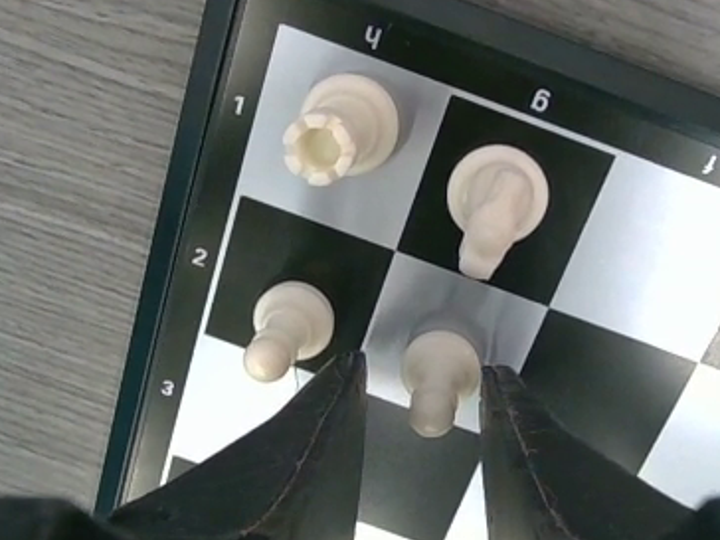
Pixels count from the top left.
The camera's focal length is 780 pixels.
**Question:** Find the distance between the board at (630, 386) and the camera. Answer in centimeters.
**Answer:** 14.9

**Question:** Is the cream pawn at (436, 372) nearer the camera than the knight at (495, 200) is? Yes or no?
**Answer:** No.

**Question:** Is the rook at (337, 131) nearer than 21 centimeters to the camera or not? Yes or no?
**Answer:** Yes.

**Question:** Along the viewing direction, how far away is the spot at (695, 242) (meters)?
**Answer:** 0.137

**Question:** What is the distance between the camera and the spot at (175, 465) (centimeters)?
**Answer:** 17.6

